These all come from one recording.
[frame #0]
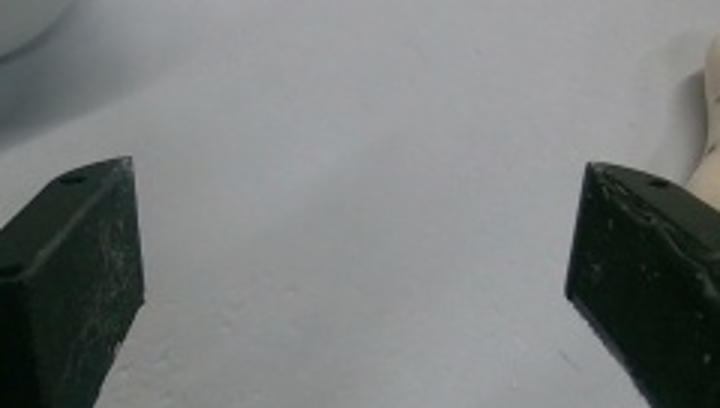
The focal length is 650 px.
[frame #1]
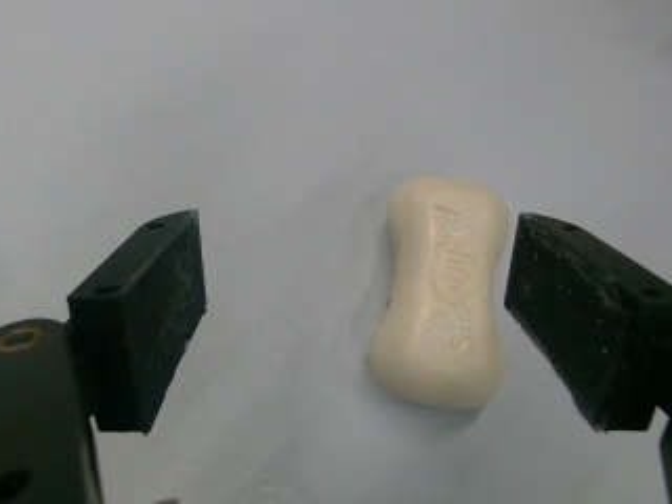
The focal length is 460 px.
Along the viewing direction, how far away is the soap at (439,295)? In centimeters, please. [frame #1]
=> 17 cm from the camera.
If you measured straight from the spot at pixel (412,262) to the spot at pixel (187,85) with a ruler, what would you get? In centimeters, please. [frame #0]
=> The distance is about 8 cm.
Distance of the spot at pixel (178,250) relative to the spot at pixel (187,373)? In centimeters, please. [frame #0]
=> Around 3 cm, point to point.
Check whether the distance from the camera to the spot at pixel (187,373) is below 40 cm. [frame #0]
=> Yes
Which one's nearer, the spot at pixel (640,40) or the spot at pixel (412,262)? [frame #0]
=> Should be the spot at pixel (412,262).
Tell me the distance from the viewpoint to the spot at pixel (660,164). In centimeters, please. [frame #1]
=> Somewhere near 23 cm.
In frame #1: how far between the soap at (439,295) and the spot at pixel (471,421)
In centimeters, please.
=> About 6 cm, straight-line.
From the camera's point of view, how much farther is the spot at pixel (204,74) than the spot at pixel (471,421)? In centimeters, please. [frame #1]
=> That's about 4 cm.
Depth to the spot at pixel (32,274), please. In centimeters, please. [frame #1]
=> 19 cm, roughly.
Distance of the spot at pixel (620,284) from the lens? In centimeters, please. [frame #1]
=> That's 8 cm.
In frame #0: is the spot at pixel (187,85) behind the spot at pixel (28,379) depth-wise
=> Yes
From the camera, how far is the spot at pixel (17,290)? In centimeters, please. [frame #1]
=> 19 cm from the camera.
